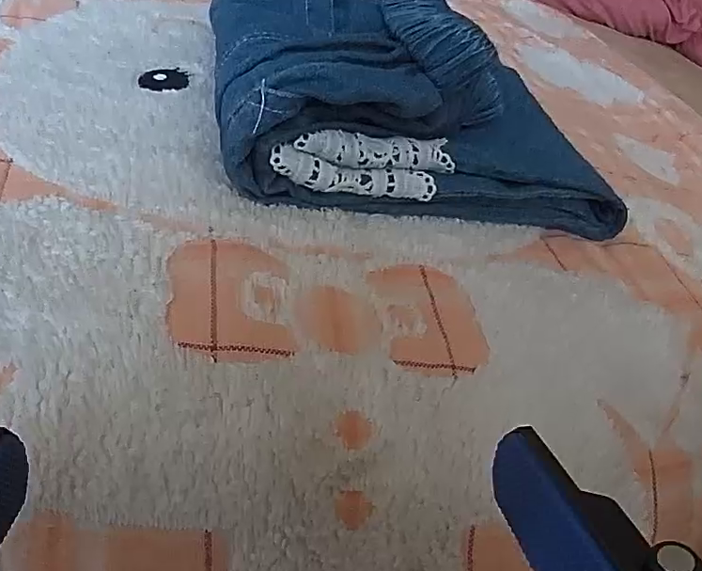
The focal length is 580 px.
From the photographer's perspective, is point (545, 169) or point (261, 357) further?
point (545, 169)

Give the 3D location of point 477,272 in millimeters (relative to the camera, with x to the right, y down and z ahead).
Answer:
(48, -5, 217)

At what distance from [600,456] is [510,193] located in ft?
0.368

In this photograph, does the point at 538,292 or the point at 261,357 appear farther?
the point at 538,292

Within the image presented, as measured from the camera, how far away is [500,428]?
170mm

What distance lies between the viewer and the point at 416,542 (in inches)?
5.65

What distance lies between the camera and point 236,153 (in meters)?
0.193

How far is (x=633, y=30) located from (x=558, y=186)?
0.842 meters

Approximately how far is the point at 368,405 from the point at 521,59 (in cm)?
39.8

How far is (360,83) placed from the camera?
0.624ft

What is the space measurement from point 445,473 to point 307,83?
13.2 cm

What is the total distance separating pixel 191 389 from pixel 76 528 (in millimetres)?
48

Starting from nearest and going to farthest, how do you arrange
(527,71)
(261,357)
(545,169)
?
1. (261,357)
2. (545,169)
3. (527,71)

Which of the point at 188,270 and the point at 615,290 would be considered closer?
the point at 188,270

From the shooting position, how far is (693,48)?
0.936 m

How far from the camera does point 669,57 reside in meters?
0.832

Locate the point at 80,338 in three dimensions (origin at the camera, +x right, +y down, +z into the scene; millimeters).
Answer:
(-74, 15, 147)

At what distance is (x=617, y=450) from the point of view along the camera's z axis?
17.8 cm

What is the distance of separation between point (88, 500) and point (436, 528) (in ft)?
0.298

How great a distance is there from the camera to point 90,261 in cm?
16.6

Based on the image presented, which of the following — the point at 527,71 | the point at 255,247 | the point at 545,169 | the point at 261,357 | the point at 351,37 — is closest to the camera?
the point at 261,357

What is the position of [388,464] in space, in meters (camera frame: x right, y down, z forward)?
(0.011, 0.048, 0.153)

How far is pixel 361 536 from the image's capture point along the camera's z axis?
140mm
